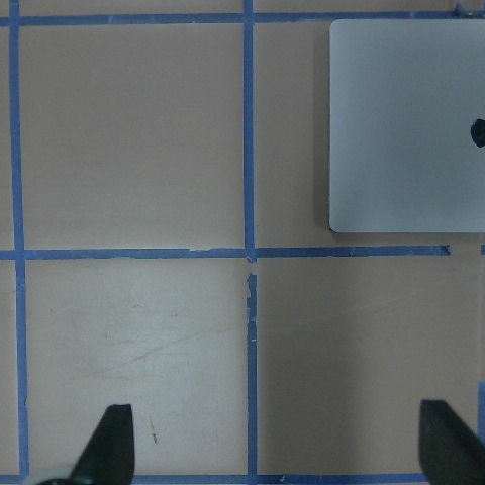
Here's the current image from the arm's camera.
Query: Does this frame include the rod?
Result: Nope
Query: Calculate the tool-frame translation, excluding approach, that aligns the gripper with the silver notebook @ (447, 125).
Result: 19.7 centimeters to the right, 14.1 centimeters up
